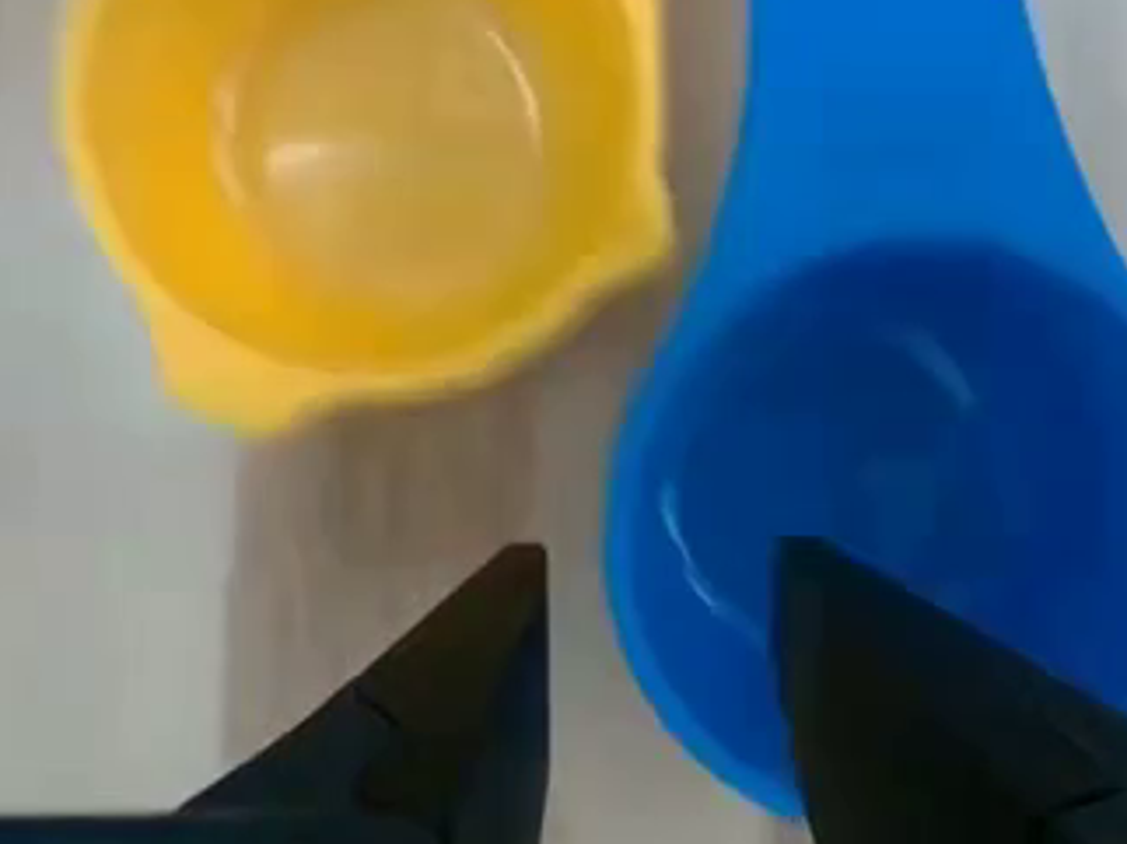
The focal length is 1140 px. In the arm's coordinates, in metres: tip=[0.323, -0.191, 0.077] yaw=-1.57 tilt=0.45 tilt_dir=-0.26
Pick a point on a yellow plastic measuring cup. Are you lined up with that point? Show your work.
Yellow plastic measuring cup: at (358, 54)
Spot straight below the gripper: (570, 553)
Offset right in the image ≈ -0.032 m
Offset up in the image ≈ 0.072 m
Image right, in the arm's axes = (cos(yaw), sin(yaw)) = (cos(-1.57), sin(-1.57)) = (0.001, -1.000)
Image up, in the arm's axes = (-sin(yaw), cos(yaw)) = (1.000, 0.001)
Move = offset right · image right + offset up · image up = -0.032 · (0.001, -1.000) + 0.072 · (1.000, 0.001) = (0.072, 0.032) m
Target = tip + move = (0.323, -0.191) + (0.072, 0.032) = (0.395, -0.159) m
Length of the move = √(0.072² + 0.032²) = 0.079 m
Lined up (within 0.02 m)? 0.079 ≥ 0.02, so no
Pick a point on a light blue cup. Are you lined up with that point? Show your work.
Light blue cup: at (918, 397)
Spot straight below the gripper: (570, 553)
Offset right in the image ≈ 0.047 m
Offset up in the image ≈ 0.022 m
Image right, in the arm's axes = (cos(yaw), sin(yaw)) = (cos(-1.57), sin(-1.57)) = (0.001, -1.000)
Image up, in the arm's axes = (-sin(yaw), cos(yaw)) = (1.000, 0.001)
Move = offset right · image right + offset up · image up = 0.047 · (0.001, -1.000) + 0.022 · (1.000, 0.001) = (0.022, -0.047) m
Target = tip + move = (0.323, -0.191) + (0.022, -0.047) = (0.345, -0.238) m
Length of the move = √(0.022² + (-0.047)²) = 0.052 m
Lined up (within 0.02 m)? 0.052 ≥ 0.02, so no
